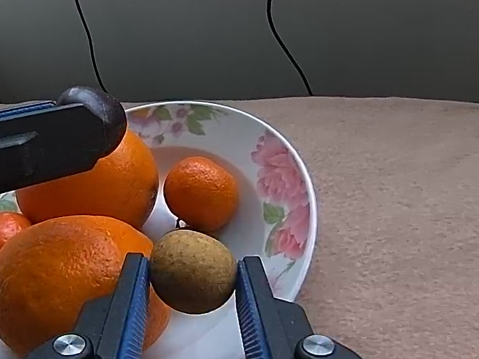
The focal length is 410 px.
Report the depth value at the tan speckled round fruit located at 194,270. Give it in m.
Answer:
Approx. 0.11 m.
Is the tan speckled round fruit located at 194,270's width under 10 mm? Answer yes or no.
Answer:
No.
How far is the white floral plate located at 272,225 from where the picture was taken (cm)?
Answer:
Approx. 18 cm.
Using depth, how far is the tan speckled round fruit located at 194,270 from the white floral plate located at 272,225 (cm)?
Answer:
Approx. 8 cm.
